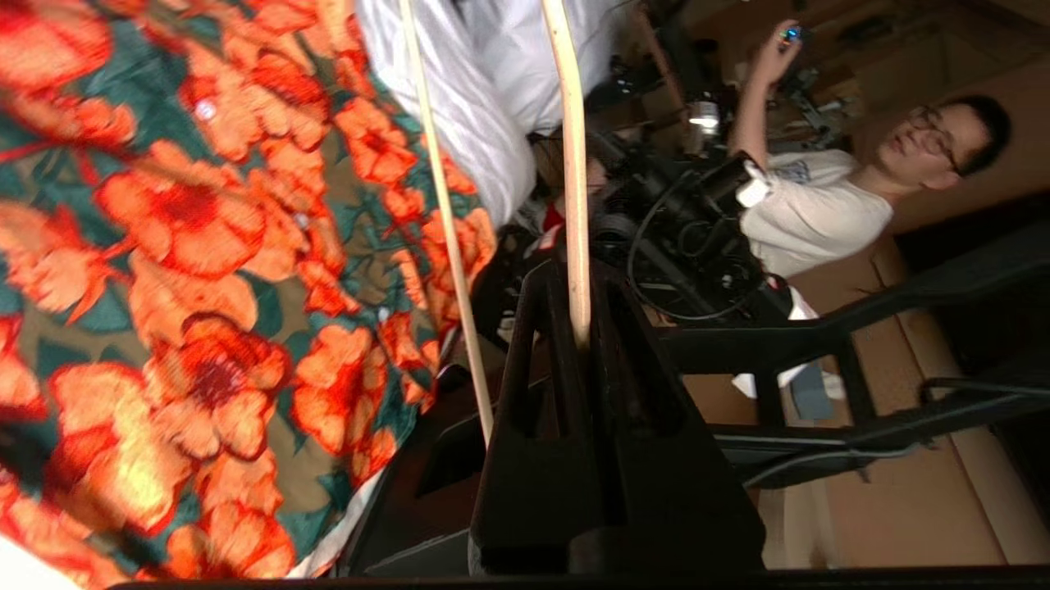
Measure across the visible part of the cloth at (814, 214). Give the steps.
Real span ≈ 31.1 cm
Endpoints: (793, 154), (831, 260)
Apparent span = √((831 − 793)² + (260 − 154)²) = 113 px
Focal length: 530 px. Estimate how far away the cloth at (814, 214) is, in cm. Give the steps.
Distance = focal length × real span / apparent span = 530 × 31.1 / 113 = 145.9 cm
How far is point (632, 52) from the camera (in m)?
1.451
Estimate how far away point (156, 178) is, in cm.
35.2
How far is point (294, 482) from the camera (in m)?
0.382
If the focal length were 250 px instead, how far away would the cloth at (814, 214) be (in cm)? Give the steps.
Distance = focal length × real span / apparent span = 250 × 31.1 / 113 = 68.8 cm
